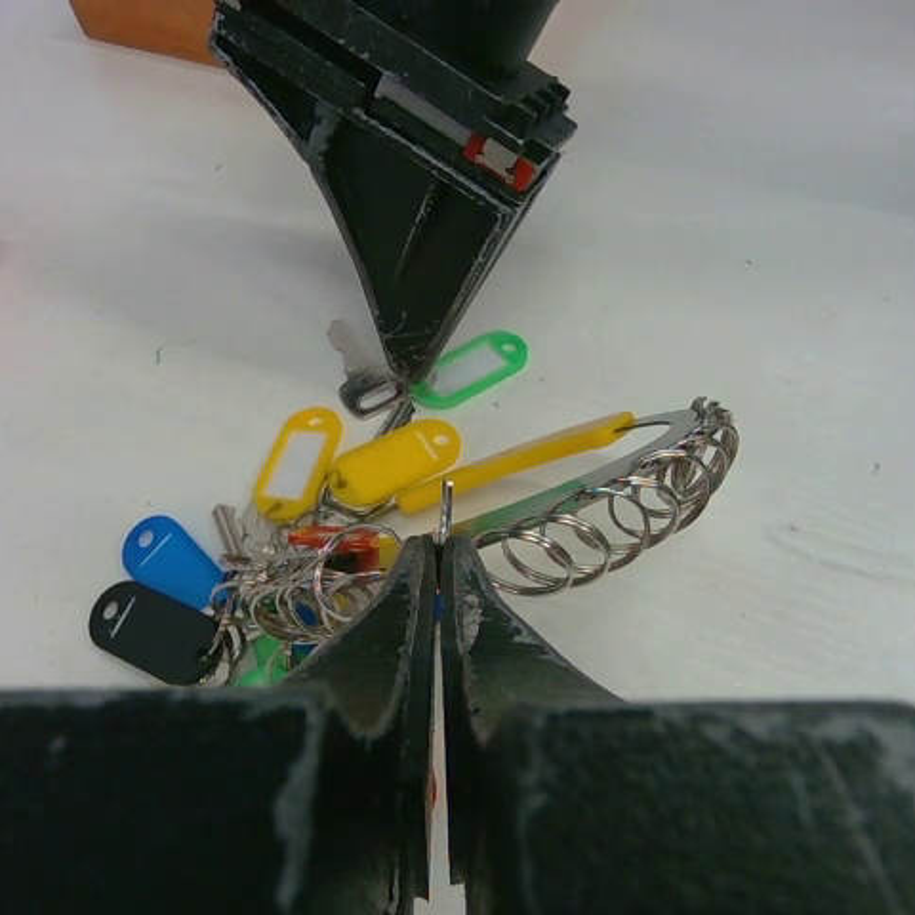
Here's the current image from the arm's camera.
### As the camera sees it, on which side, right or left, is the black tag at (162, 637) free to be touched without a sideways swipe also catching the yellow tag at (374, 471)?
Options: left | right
left

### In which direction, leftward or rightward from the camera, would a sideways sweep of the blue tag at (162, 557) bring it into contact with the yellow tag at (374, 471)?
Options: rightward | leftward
rightward

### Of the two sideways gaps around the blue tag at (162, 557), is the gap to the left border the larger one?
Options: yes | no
no

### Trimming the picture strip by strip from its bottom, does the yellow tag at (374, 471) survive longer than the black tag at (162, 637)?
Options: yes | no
yes

